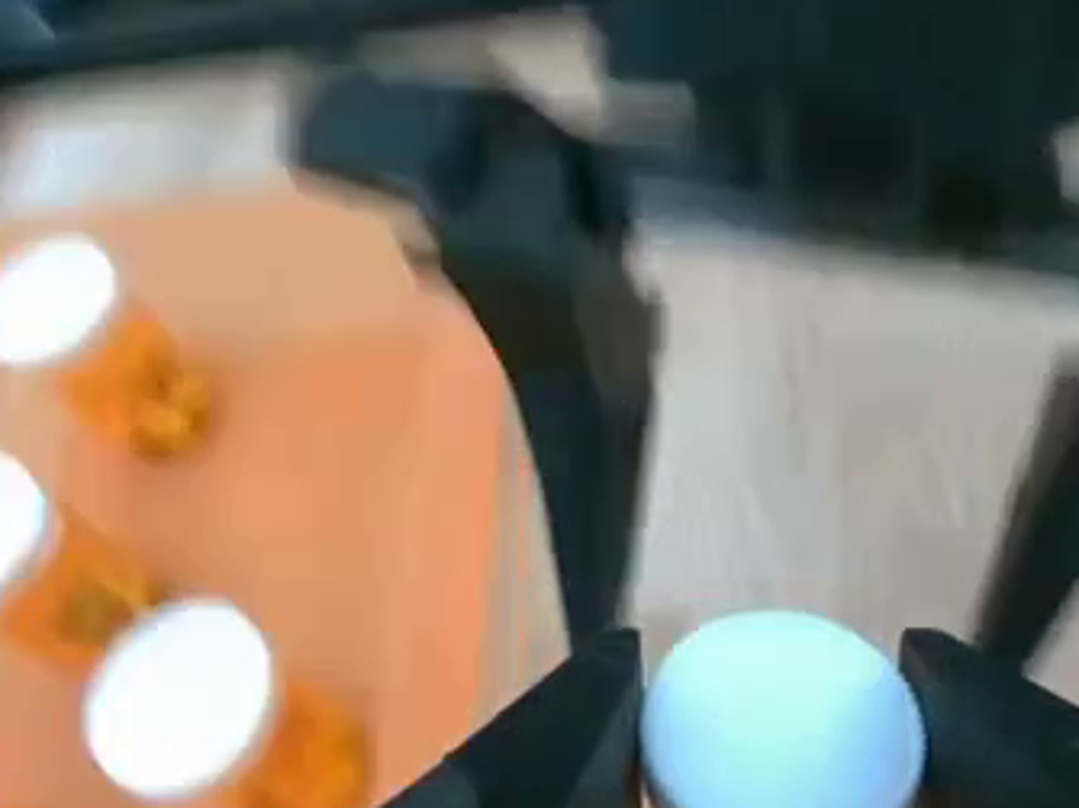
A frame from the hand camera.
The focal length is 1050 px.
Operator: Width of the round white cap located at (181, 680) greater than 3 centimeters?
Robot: Yes
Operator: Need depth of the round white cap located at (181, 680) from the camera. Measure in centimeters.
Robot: About 23.9 centimeters
